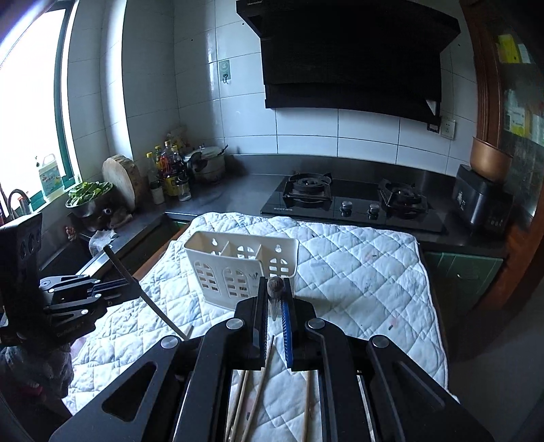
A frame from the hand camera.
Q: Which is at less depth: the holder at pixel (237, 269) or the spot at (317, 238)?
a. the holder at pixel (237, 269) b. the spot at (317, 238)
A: a. the holder at pixel (237, 269)
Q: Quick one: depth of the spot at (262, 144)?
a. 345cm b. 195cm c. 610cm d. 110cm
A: d. 110cm
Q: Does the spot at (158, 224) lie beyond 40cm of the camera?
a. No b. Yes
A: b. Yes
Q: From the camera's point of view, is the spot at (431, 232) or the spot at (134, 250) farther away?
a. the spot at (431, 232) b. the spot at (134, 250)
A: b. the spot at (134, 250)
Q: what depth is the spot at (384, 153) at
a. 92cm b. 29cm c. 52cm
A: a. 92cm
